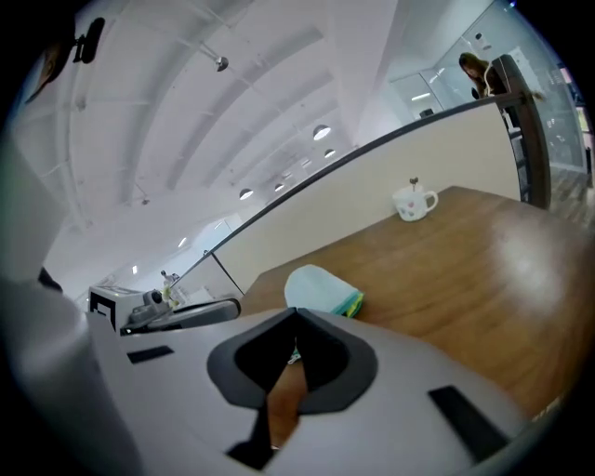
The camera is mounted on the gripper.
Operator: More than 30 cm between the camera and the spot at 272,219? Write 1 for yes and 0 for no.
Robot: 1
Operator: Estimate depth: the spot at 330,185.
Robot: It's about 50.2 cm away.
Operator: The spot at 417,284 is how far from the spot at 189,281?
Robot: They're about 152.4 cm apart.
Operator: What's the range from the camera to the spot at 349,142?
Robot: The depth is 392.8 cm.
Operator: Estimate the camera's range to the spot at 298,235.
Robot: Close to 61.4 cm.
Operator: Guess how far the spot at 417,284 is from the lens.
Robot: It's roughly 19.4 cm from the lens.
